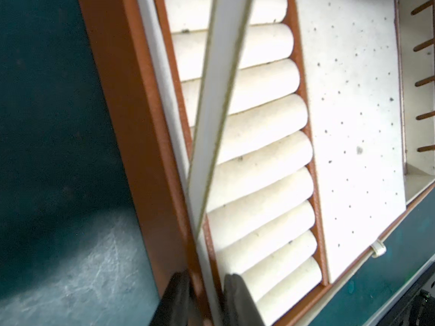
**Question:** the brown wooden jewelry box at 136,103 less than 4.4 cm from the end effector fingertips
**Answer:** no

